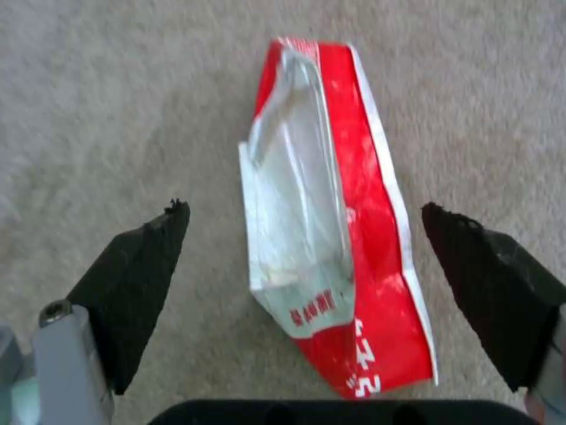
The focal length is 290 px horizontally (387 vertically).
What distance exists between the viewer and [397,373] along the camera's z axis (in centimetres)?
13.0

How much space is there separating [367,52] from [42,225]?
19.9cm

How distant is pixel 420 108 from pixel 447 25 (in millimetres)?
56

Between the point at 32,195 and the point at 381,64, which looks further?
the point at 381,64

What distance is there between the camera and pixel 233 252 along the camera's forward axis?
0.501ft

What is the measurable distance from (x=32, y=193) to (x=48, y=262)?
2.9 cm

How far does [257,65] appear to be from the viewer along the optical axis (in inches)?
6.87

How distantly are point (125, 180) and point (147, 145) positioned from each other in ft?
0.06

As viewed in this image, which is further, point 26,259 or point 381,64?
point 381,64

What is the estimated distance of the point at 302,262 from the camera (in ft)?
0.43

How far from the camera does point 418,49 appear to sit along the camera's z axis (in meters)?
0.19

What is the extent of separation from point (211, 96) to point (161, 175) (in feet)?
0.15

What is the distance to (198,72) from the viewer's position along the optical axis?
169mm

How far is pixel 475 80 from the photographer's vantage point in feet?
0.62

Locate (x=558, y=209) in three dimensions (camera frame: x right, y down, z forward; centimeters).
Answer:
(17.3, -0.2, 17.8)

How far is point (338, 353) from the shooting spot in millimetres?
124

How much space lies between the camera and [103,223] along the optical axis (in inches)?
5.84

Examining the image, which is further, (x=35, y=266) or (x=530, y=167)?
(x=530, y=167)

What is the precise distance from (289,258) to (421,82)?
0.13 m

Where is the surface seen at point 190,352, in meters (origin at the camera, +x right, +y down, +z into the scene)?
(-0.046, 0.051, 0.142)

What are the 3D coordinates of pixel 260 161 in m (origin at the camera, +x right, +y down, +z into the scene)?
(-0.011, -0.020, 0.148)
